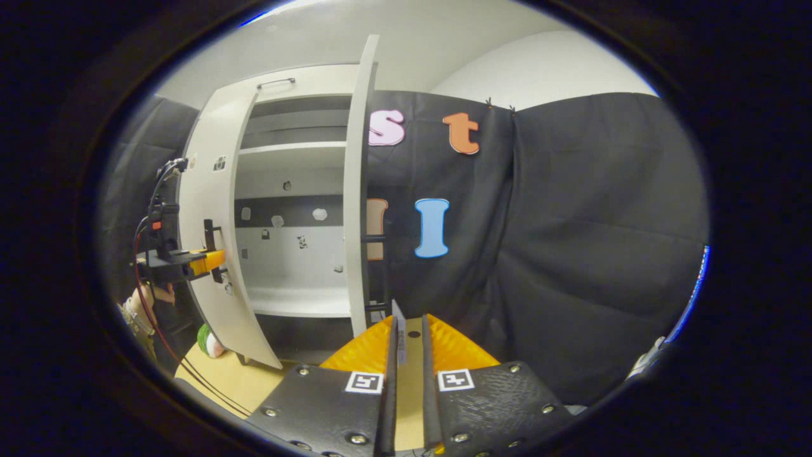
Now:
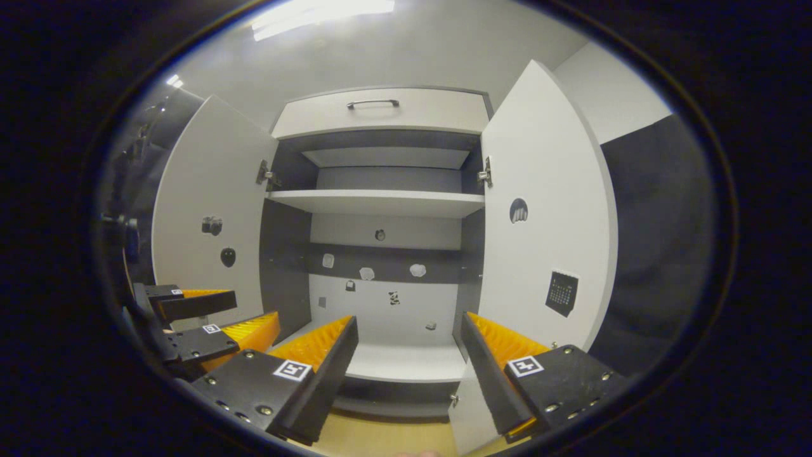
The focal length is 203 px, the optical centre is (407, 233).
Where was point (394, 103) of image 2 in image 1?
[291, 80]
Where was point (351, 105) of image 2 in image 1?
[260, 86]
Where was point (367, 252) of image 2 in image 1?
[277, 202]
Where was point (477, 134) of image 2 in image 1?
[350, 96]
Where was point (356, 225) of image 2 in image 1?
[267, 180]
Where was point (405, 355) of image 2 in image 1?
[314, 293]
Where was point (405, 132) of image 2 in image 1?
[296, 100]
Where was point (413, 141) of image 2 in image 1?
[305, 106]
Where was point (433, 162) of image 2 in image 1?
[330, 121]
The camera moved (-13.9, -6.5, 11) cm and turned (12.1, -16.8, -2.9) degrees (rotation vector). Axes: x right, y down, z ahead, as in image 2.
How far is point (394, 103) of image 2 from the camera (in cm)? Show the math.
Match in image 1: (291, 80)
Lens distortion: too large to triangulate
Depth by eye ≈ 37.0 cm
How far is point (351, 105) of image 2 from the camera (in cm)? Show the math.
Match in image 1: (260, 86)
Lens distortion: too large to triangulate
Depth by eye ≈ 37.3 cm
